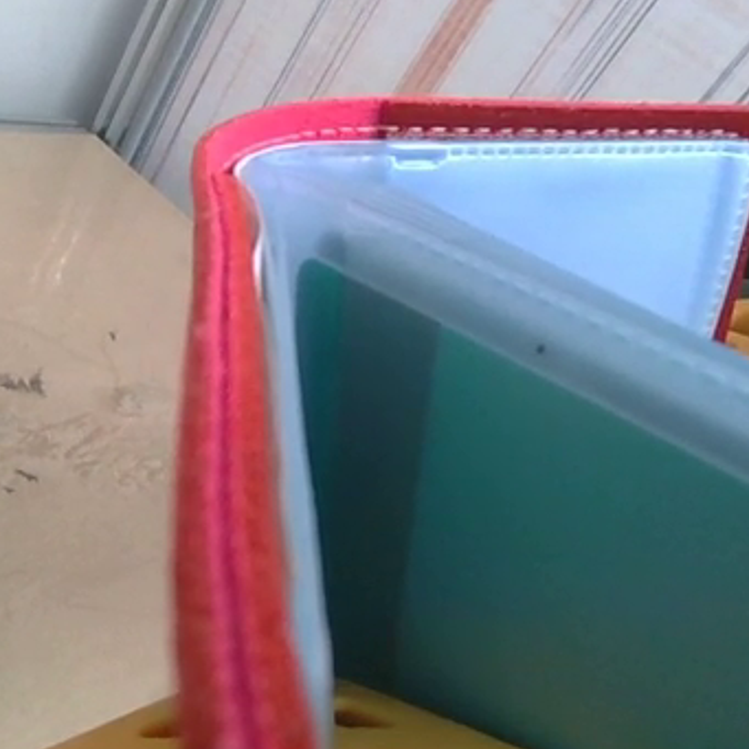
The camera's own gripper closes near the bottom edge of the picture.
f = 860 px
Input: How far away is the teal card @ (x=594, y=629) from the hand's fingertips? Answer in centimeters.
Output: 4.0
